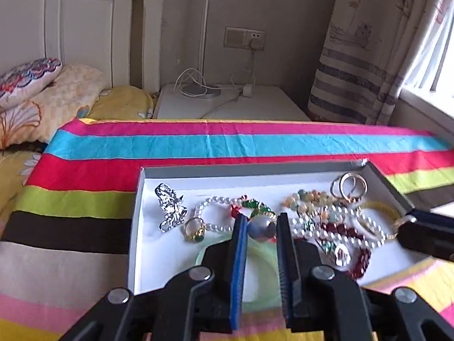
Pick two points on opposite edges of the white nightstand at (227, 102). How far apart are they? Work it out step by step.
Actual size: about 52.0 cm
Endpoints: (157, 101), (295, 103)
Size in the image = sqrt((295 - 157)^2 + (103 - 101)^2) = 138 px
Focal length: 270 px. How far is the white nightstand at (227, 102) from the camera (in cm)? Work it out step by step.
Distance = focal length * actual size / size in the image = 270 * 52.0 / 138 = 101.7 cm
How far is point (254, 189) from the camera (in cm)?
31.0
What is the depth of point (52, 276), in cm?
16.4
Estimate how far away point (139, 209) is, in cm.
22.7
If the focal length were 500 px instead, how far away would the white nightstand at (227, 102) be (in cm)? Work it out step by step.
Distance = focal length * actual size / size in the image = 500 * 52.0 / 138 = 188.4 cm
